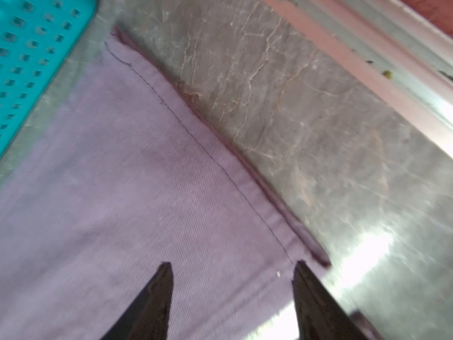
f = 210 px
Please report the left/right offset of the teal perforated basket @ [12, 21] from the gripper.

Left: 13.0 cm.

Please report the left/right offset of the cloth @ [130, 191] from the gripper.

Left: 8.0 cm.

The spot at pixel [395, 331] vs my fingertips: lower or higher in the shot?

Lower.

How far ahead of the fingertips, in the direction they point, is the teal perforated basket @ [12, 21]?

8.0 cm.

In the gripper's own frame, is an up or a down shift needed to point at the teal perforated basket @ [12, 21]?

Up.

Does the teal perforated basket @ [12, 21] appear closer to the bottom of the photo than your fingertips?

No.

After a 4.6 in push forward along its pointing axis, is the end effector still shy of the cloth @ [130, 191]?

No.

